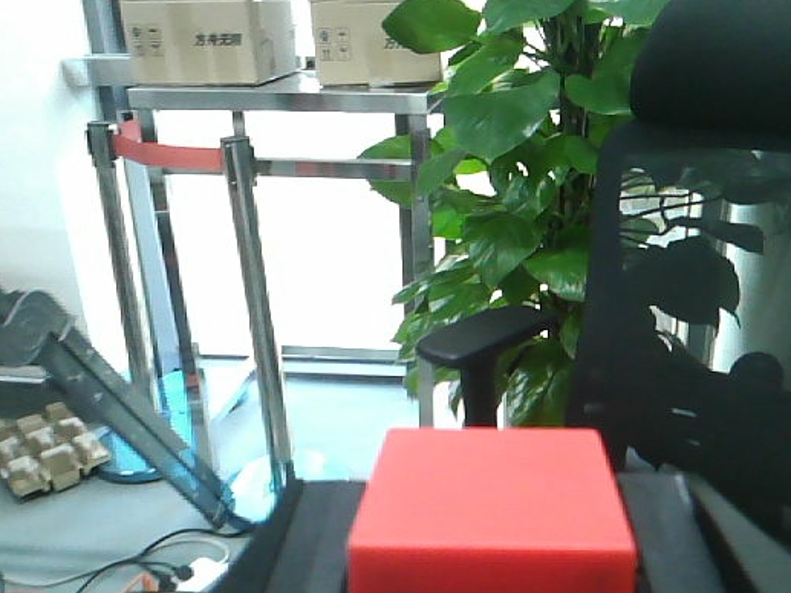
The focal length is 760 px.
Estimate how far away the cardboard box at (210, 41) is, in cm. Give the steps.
Real span ≈ 35.7 cm
Edge pixels: (128, 43), (293, 40)
Span in pixels = sqrt((293 - 128)^2 + (43 - 40)^2) = 165 px
Depth = focal length * real span / span in pixels = 760 * 35.7 / 165 = 164.4 cm
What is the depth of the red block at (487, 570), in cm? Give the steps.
Real span ≈ 3.3 cm
Edge pixels: (349, 570), (634, 570)
Span in pixels = 634 - 349 = 285 px
Depth = focal length * real span / span in pixels = 760 * 3.3 / 285 = 8.8 cm
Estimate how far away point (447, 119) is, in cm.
129.1
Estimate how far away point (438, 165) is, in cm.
141.9
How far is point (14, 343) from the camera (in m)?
1.099
